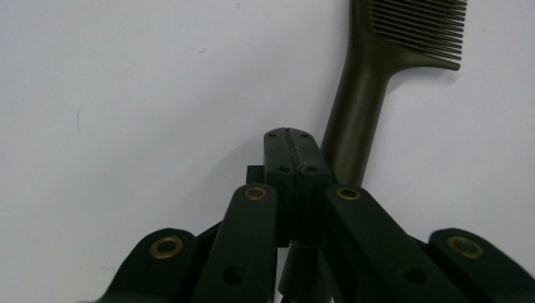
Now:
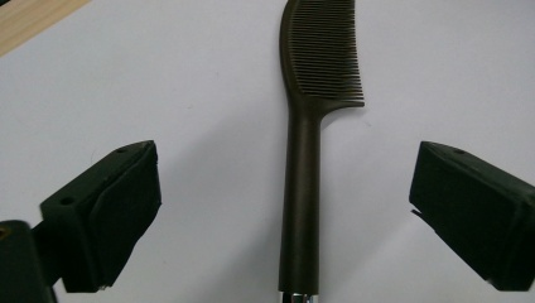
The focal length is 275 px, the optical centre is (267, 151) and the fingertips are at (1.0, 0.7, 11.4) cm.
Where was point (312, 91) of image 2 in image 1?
[388, 34]
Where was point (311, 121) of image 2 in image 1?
[375, 76]
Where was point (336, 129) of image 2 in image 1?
[407, 96]
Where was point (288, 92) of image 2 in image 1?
[352, 27]
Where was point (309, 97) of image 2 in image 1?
[383, 41]
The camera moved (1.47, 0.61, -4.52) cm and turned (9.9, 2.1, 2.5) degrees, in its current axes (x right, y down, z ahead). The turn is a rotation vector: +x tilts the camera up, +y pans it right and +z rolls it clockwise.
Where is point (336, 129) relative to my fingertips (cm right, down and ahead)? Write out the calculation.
In image 1: (407, 96)
Lens distortion: small
With the camera's turn undone = (407, 96) rotated by (-9.9, -2.1, -2.5) degrees = (390, 139)
Parallax in x = 390 - 336 = 54 px
Pixels from centre = 390 - 267 = 123 px
Depth = (focal length * move right - pixels from centre * move ahead) / parallax = (275 * 1.47 - 123 * (-4.52)) / 54 = (404.25 - (-555.96)) / 54 = 960.21 / 54 = 17.8 cm
Right of the camera = (x - centre x) * depth / focal length = (336 - 267) * 17.8 / 275 = 4.5 cm
Down from the camera = (y - centre y) * depth / focal length = (129 - 151) * 17.8 / 275 = -1.4 cm
Offset = (right, down, depth) - fingertips = (4.5, -1.4, 17.8) - (1.0, 0.7, 11.4) = (3.5, -2.1, 6.4) cm
Is that point where the fingertips would close? no
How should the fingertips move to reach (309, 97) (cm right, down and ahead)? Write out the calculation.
In image 1: (383, 41)
Lens distortion: small
With the camera's turn undone = (383, 41) rotated by (-9.9, -2.1, -2.5) degrees = (362, 90)
Parallax in x = 362 - 309 = 53 px
Pixels from centre = 362 - 267 = 95 px
Depth = (focal length * move right - pixels from centre * move ahead) / parallax = (275 * 1.47 - 95 * (-4.52)) / 53 = (404.25 - (-429.4)) / 53 = 833.65 / 53 = 15.7 cm
Right of the camera = (x - centre x) * depth / focal length = (309 - 267) * 15.7 / 275 = 2.4 cm
Down from the camera = (y - centre y) * depth / focal length = (97 - 151) * 15.7 / 275 = -3.1 cm
Offset = (right, down, depth) - fingertips = (2.4, -3.1, 15.7) - (1.0, 0.7, 11.4) = (1.4, -3.8, 4.3) cm
Is that point where the fingertips would close? no
